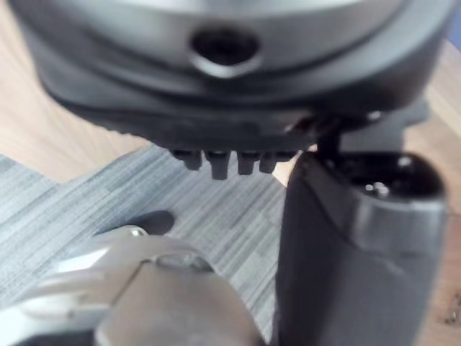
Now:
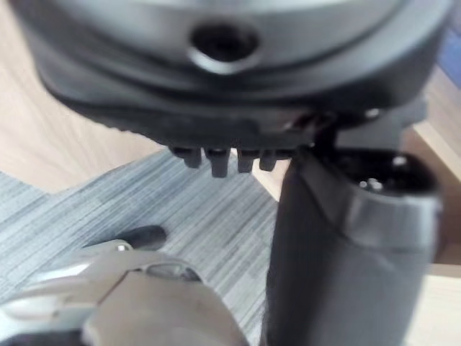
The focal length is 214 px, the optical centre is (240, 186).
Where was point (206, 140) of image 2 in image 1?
on the gripper
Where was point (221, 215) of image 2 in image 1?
[226, 198]
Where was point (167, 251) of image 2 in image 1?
[175, 234]
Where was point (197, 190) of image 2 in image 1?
[201, 175]
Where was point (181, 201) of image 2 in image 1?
[187, 186]
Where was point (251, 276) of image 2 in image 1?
[259, 255]
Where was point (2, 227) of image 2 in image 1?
[16, 218]
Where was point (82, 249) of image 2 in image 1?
[95, 235]
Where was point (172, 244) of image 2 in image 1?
[180, 227]
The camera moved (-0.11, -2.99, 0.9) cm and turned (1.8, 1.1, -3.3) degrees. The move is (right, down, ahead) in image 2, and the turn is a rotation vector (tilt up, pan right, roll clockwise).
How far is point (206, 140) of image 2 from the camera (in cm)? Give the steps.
Same point in image 1: it moves with the camera, so can't triangulate
Depth by eye ~ 6.4 cm
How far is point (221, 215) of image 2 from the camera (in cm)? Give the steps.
Same point in image 1: (226, 198)
Lens distortion: small
Without the rotation = (226, 198) rotated by (-1.8, -1.1, 3.3) degrees = (221, 204)
Disparity in y = 204 - 215 = -11 px
Pixels from centre = 204 - 186 = 18 px
Depth = (focal length * move down - pixels from centre * move ahead) / disparity = (214 * (-2.99) - 18 * 0.9) / (-11) = (-639.86 - 16.2) / (-11) = -656.06 / (-11) = 59.6 cm
